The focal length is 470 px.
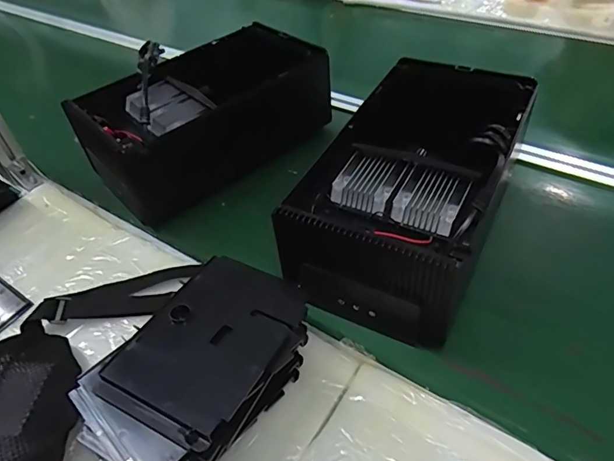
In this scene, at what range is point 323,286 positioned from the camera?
1.693 feet

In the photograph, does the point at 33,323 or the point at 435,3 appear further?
the point at 435,3

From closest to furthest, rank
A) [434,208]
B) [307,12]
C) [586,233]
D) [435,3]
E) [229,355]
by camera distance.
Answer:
[229,355] < [434,208] < [586,233] < [435,3] < [307,12]

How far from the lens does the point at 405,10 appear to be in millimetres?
1117

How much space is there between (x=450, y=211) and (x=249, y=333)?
0.242 m

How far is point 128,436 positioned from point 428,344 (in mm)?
299

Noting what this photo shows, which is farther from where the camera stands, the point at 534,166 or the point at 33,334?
the point at 534,166

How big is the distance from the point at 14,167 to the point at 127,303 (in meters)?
0.373

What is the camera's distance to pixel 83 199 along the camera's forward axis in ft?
2.344

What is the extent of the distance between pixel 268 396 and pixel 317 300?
0.126 metres

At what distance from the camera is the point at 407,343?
49.9 cm

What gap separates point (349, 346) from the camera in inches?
19.68

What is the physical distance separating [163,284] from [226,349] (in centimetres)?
18.6

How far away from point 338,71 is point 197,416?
1055 millimetres

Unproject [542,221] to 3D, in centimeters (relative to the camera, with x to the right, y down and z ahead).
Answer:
(32.3, -1.2, 64.3)

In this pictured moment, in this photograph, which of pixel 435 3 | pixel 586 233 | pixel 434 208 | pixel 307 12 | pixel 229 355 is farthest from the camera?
pixel 307 12

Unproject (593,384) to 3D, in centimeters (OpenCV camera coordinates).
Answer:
(37.8, 20.3, 61.9)

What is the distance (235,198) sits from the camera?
717 millimetres

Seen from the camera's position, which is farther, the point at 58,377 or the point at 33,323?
the point at 33,323

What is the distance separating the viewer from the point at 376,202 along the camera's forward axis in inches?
20.41

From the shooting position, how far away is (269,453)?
0.426m

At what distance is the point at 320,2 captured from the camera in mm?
1245

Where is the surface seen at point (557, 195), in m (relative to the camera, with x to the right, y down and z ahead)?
(0.347, -0.049, 0.650)
